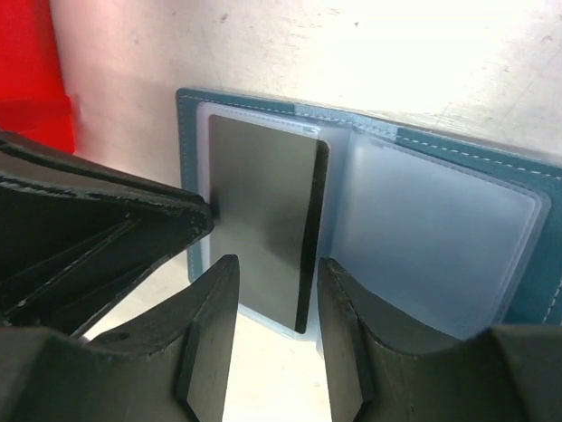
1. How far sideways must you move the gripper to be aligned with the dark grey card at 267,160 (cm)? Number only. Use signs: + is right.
-0.4
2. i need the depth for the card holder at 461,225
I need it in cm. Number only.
12.9
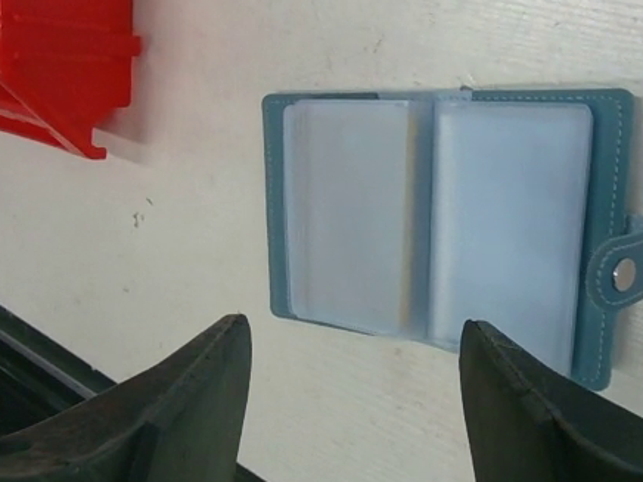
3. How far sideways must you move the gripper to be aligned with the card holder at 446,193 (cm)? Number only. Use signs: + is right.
3.5
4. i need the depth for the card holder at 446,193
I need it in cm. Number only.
25.0
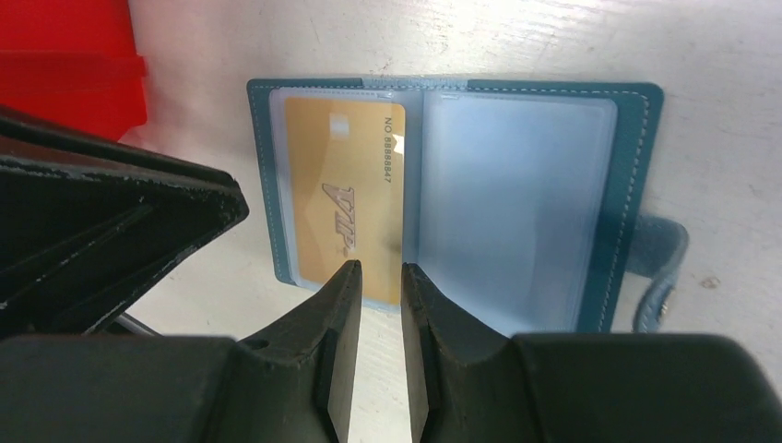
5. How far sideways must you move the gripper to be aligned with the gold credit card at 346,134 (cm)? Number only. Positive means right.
-1.4
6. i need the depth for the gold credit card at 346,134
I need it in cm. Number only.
16.7
